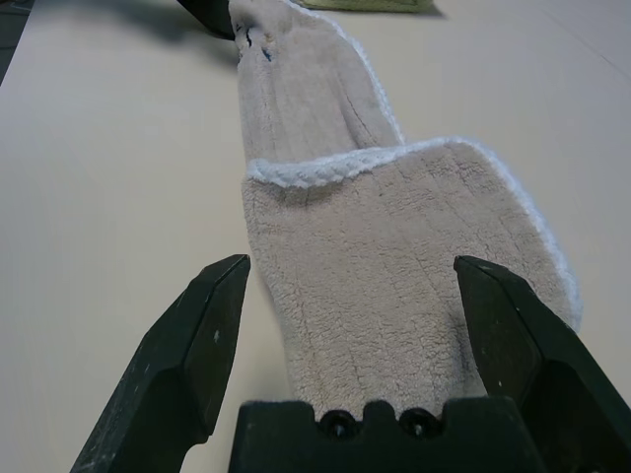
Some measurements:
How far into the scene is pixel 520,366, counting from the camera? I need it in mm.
Looks like 81 mm.
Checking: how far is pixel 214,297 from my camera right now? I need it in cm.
Roughly 9.4 cm.
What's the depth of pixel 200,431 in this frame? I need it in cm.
I'd estimate 8.5 cm.
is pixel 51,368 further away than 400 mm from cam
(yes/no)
No
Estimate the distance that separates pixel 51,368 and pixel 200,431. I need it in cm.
About 9.3 cm.
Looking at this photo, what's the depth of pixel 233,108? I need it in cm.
Close to 25.5 cm.
